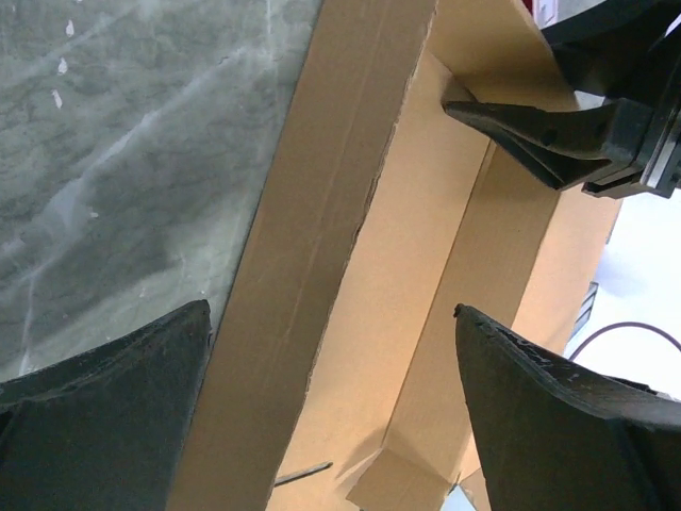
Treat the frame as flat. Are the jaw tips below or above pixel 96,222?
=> Below.
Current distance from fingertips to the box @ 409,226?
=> 5.5 inches.
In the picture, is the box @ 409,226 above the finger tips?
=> Yes.
